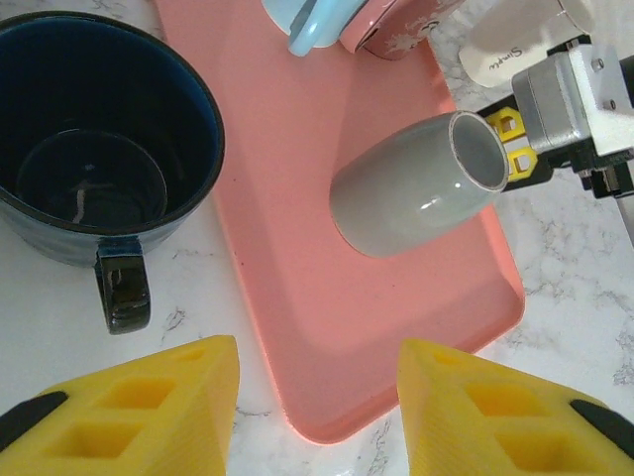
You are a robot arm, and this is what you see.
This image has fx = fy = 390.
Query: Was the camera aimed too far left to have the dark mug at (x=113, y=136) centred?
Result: no
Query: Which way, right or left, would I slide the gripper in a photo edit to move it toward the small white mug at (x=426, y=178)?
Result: right
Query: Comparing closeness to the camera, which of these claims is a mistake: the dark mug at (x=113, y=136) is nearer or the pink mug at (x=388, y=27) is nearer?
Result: the pink mug is nearer
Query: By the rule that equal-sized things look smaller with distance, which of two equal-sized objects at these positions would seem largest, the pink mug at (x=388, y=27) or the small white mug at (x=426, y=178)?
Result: the small white mug
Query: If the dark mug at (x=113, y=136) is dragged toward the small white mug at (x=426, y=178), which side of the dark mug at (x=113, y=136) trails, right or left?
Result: left
